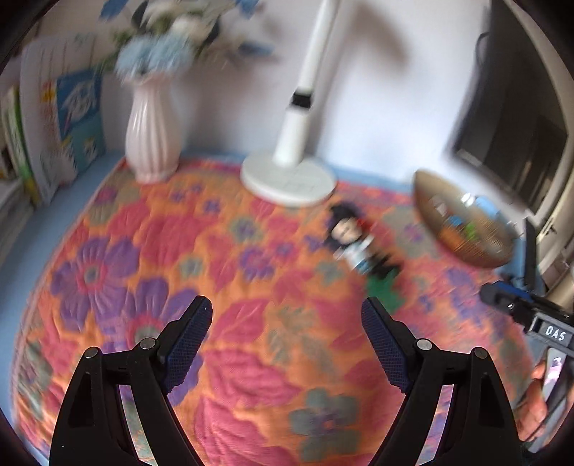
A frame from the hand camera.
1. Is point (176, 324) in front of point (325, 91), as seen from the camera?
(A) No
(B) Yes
(B)
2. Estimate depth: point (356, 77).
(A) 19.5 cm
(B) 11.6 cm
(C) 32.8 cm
(C)
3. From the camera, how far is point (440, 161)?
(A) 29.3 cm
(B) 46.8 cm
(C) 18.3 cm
(B)
